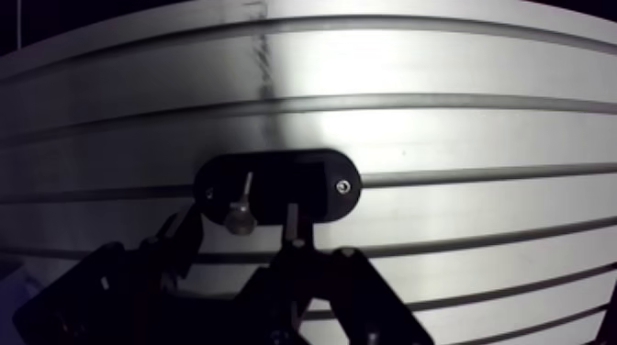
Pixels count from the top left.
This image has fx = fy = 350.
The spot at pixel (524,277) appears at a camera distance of 24 centimetres.
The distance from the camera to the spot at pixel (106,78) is 21 centimetres.
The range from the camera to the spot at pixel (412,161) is 22 centimetres.
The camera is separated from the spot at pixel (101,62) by 20 centimetres.
